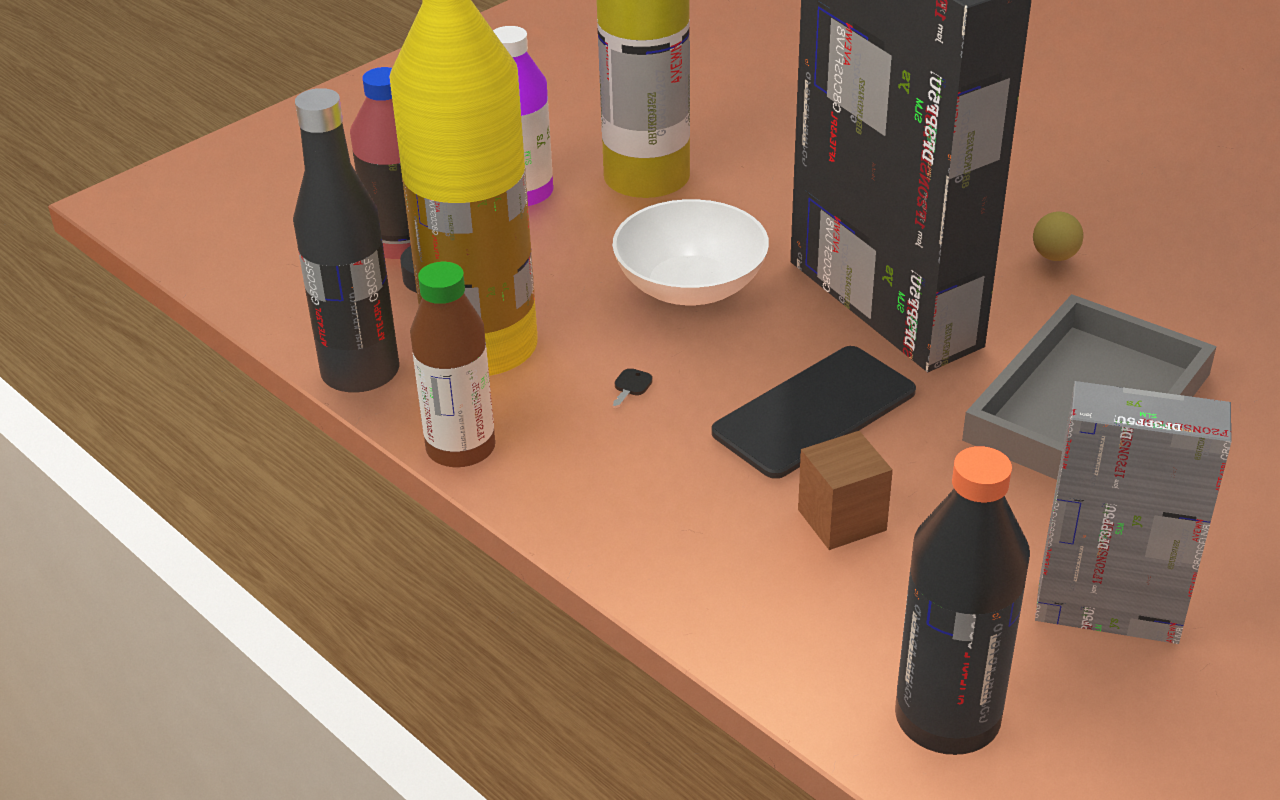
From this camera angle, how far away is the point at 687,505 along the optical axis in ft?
3.88

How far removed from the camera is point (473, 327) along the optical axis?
115.8 centimetres

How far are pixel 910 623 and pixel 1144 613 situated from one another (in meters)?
0.18

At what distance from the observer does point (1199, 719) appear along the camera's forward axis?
102.8cm

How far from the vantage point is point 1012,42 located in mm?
1140

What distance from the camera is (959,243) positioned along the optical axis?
1.22m

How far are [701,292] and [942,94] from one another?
0.845 ft

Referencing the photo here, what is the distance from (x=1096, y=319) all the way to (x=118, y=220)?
0.82 meters

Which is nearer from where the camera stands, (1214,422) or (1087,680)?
(1214,422)

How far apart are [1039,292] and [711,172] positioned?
31.5 cm

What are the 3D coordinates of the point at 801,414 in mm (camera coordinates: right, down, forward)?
(117, 10, 1241)

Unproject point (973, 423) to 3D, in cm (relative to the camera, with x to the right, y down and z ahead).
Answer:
(23.5, 1.7, 121.3)

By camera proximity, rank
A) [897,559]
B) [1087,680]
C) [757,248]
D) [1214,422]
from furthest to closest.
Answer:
[757,248], [897,559], [1087,680], [1214,422]

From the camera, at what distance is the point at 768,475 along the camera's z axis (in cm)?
119.9

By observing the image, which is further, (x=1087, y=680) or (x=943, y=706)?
(x=1087, y=680)

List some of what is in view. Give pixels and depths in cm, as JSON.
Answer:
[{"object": "phone", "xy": [812, 410], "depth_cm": 124.5}, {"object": "bottle", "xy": [451, 370], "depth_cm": 116.2}]

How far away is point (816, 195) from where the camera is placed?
1332 millimetres

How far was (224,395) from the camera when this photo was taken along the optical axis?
2.57m
